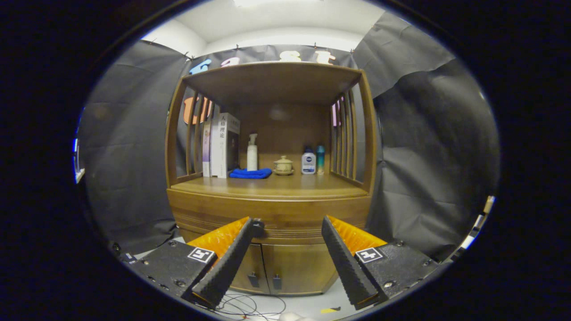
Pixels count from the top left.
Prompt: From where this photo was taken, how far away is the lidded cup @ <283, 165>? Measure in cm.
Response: 57.7

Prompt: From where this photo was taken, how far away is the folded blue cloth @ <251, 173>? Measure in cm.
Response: 50.4

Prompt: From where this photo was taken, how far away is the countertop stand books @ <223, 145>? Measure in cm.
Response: 47.4

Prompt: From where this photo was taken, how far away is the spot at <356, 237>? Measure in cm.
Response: 9.3

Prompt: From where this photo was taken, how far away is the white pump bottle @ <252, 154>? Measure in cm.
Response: 60.4

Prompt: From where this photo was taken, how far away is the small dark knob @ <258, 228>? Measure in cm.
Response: 26.6

